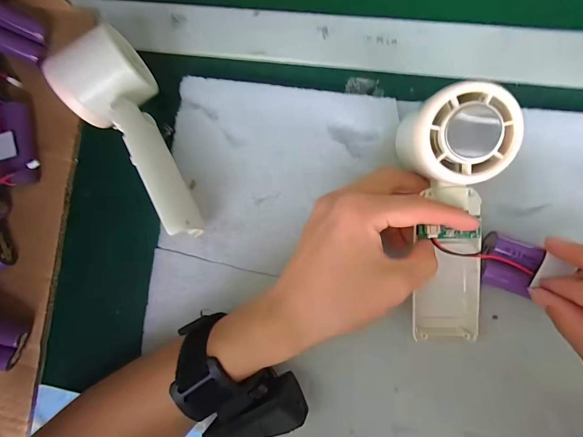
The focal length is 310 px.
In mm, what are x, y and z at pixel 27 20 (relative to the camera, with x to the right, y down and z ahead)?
(-215, -161, 242)

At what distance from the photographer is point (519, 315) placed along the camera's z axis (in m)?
0.218

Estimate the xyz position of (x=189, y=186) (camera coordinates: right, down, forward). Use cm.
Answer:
(-8.1, -2.5, 24.2)

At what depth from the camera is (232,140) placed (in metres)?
0.240

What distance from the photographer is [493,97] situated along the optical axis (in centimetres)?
16.8

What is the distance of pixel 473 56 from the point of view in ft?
0.781

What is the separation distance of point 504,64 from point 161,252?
306mm

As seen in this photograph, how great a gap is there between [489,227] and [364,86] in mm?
141

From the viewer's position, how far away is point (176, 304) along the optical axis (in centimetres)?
24.1

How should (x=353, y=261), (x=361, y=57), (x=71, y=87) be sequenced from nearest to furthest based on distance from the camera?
(x=353, y=261) → (x=71, y=87) → (x=361, y=57)

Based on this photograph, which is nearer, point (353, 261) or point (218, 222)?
point (353, 261)

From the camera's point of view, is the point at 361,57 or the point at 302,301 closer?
the point at 302,301

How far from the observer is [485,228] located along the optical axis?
0.737ft

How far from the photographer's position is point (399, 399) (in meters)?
0.229

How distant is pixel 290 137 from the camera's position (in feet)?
0.768

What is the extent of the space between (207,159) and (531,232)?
0.245 metres

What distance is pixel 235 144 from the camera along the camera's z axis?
240mm

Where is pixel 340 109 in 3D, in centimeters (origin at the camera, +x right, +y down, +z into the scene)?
(3.7, -8.3, 23.2)

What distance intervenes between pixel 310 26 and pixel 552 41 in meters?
0.180

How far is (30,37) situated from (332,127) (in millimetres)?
255

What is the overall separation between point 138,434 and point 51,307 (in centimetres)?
13.5

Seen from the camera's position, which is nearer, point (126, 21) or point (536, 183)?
point (536, 183)

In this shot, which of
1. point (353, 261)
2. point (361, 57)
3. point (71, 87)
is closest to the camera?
point (353, 261)
